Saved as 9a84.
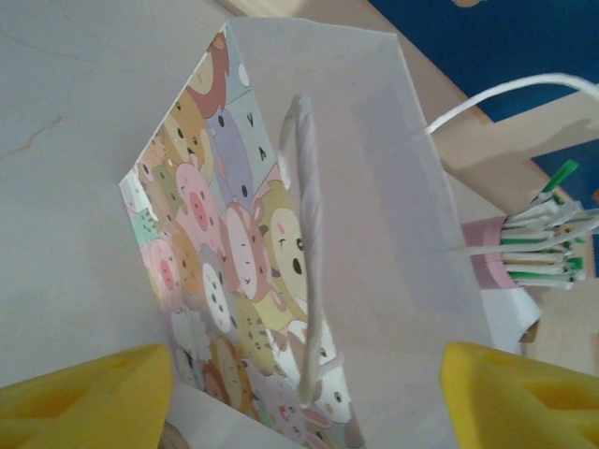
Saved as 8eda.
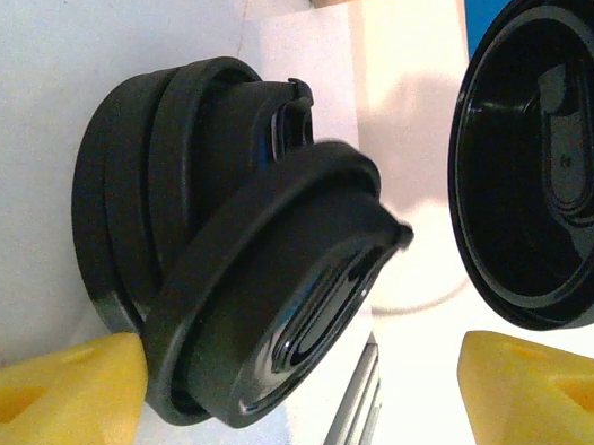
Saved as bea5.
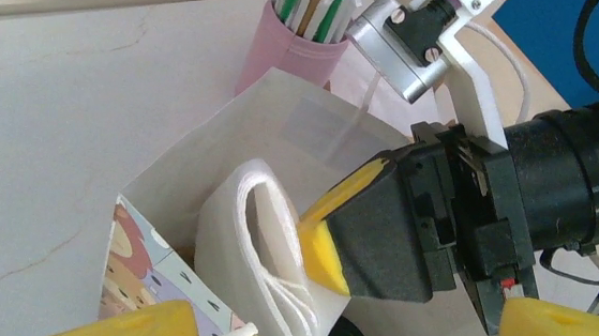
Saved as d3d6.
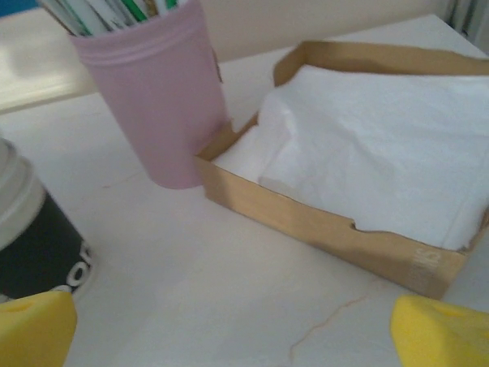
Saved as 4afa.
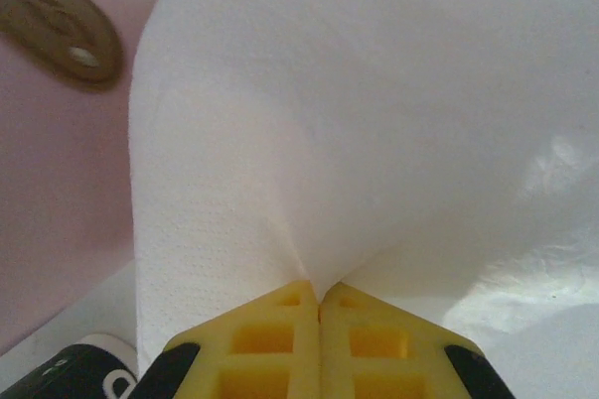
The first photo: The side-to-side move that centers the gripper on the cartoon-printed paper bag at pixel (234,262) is 0.040 m to the left.
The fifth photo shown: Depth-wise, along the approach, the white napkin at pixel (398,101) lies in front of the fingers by 0.049 m.
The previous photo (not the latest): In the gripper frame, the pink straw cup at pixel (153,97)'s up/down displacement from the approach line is 0.028 m up.
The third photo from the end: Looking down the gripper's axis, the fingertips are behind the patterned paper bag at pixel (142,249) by 0.067 m.
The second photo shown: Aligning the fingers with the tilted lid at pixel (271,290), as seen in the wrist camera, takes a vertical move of 0.015 m up.
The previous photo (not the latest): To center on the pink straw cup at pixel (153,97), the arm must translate left.
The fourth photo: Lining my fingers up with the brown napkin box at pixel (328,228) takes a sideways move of 0.065 m to the right.
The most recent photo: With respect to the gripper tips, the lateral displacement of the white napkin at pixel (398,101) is 0.024 m to the right.
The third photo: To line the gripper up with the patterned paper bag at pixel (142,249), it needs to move 0.082 m to the left.
